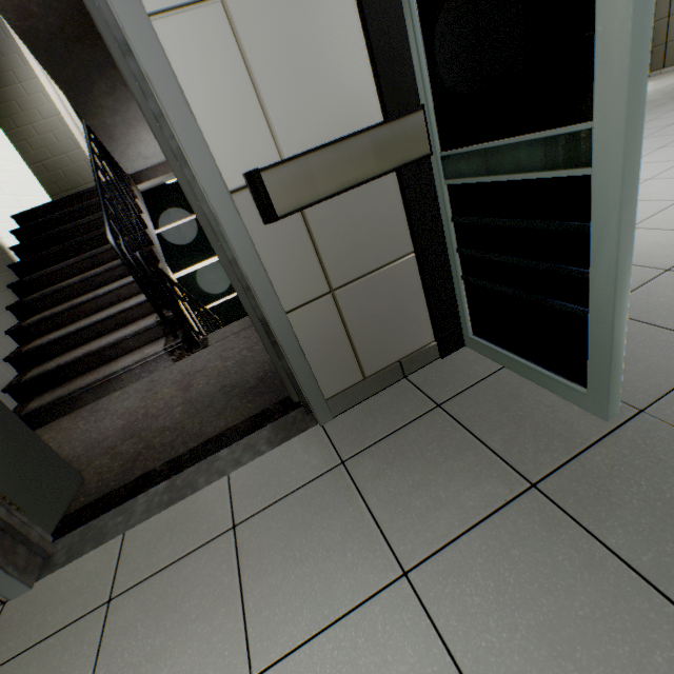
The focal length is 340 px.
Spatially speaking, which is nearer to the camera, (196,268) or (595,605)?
(595,605)

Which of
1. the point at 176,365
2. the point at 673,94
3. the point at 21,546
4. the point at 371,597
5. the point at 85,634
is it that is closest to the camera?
the point at 371,597

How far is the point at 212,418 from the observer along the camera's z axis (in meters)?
2.06

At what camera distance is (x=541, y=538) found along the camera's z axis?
0.97m

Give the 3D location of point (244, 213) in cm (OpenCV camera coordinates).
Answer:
(-34, -46, 124)

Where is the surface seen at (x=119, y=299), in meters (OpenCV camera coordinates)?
(-2.25, -0.39, 3.48)

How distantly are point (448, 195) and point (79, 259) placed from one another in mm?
4021

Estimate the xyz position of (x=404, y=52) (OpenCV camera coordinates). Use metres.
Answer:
(0.25, -1.03, 1.22)

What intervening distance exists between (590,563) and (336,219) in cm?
136

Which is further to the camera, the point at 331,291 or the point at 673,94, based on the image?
the point at 673,94

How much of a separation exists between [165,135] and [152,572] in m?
1.62

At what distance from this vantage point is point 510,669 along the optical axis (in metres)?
0.78

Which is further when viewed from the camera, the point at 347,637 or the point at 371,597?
the point at 371,597

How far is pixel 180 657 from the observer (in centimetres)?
102

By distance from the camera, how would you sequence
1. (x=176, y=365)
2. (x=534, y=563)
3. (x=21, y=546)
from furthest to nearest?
(x=176, y=365) > (x=21, y=546) > (x=534, y=563)

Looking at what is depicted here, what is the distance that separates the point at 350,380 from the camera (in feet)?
5.52

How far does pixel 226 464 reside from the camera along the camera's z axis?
5.49ft

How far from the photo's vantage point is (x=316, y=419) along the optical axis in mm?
1735

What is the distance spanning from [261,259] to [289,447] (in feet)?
2.94

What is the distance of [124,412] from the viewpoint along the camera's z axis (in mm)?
2527

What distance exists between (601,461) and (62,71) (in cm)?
479

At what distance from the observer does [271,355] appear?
1.75m

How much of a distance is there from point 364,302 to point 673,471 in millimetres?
1175
